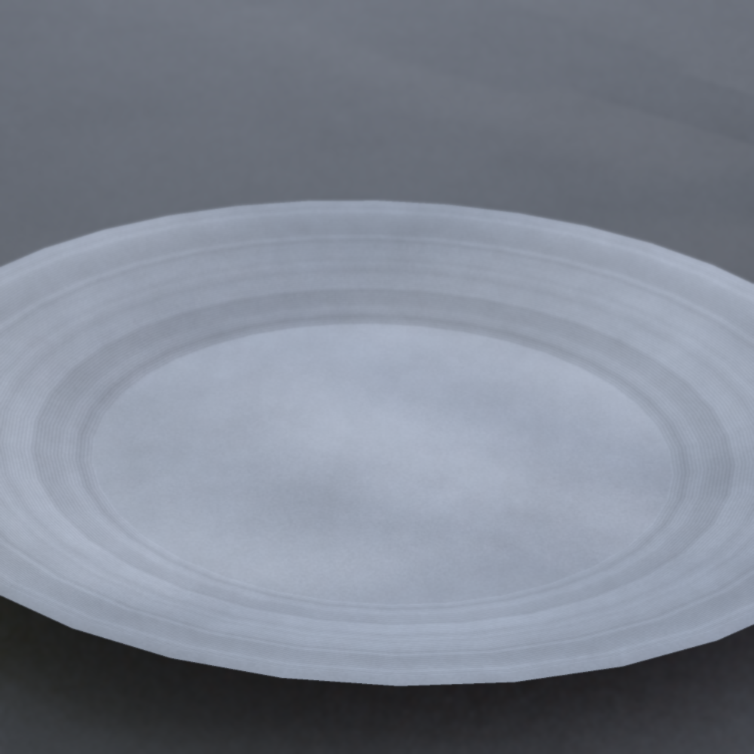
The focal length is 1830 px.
sensor-to-plate @ column 378, row 442 distance:
0.456m
the surface at column 90, row 333 depth value:
0.492m
depth order the surface at column 248, row 678 vs the surface at column 417, row 410 - farther:
the surface at column 417, row 410
